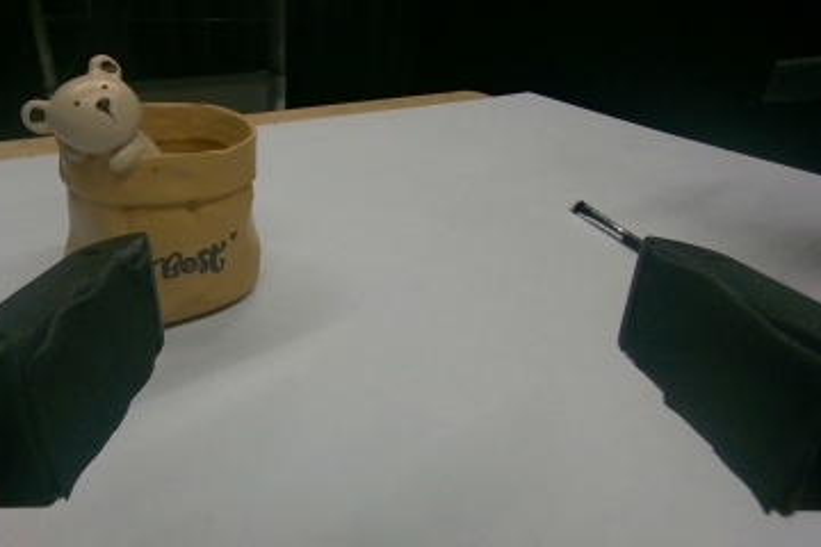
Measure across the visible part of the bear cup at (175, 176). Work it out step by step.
Physical size ≈ 7.4 cm
Opposite edges: (70, 212), (253, 150)
Size in the image = √((253 - 70)² + (212 - 150)²) = 193 px
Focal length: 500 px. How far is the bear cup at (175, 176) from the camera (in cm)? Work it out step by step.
Distance from the camera = focal length × physical size / size in the image = 500 × 7.4 / 193 = 19.2 cm
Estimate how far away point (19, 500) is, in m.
0.06
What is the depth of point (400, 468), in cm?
16.5
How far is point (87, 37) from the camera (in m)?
1.68
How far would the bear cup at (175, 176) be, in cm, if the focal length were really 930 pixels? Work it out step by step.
Distance from the camera = focal length × physical size / size in the image = 930 × 7.4 / 193 = 35.7 cm
